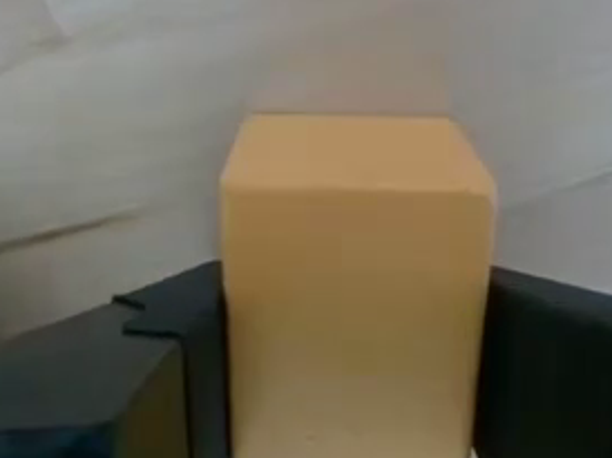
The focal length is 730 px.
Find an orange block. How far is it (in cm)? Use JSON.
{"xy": [354, 251], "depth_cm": 7.9}
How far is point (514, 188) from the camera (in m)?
0.102
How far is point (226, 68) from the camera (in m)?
0.099
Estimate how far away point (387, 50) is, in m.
0.097
